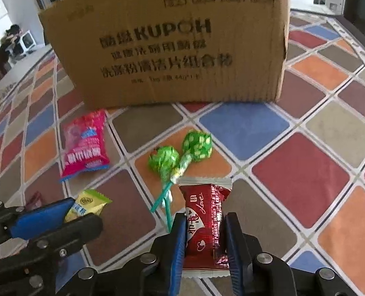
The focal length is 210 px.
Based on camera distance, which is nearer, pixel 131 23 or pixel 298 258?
pixel 298 258

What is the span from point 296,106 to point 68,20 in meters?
0.242

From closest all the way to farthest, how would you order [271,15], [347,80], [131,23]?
[271,15] < [131,23] < [347,80]

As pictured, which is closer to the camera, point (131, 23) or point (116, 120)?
point (131, 23)

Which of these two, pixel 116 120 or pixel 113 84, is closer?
pixel 113 84

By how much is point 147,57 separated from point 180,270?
16.9 centimetres

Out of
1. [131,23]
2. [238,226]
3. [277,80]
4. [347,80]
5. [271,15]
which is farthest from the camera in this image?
[347,80]

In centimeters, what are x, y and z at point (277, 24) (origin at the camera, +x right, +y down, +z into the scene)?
(6.8, -9.5, 12.6)

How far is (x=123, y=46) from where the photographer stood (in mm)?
169

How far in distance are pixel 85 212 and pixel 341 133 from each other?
8.94 inches

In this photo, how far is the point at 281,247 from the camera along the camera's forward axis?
0.390 ft

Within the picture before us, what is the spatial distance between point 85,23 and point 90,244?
0.629 feet

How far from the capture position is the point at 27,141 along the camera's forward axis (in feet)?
0.886

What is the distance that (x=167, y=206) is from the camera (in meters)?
0.148

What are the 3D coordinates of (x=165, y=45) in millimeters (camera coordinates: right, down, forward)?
(-16, -88, 163)

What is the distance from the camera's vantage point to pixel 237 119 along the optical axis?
195 millimetres

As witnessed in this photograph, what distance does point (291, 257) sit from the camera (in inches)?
4.42

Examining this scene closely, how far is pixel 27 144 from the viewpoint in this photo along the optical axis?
265 mm

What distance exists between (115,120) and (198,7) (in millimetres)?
154

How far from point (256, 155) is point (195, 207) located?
0.276 feet

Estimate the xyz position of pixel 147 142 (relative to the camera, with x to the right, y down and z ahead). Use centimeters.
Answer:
(-3.4, -0.6, 20.2)

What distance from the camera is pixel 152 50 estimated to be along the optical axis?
16.9 cm

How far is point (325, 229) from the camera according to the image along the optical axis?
116 mm
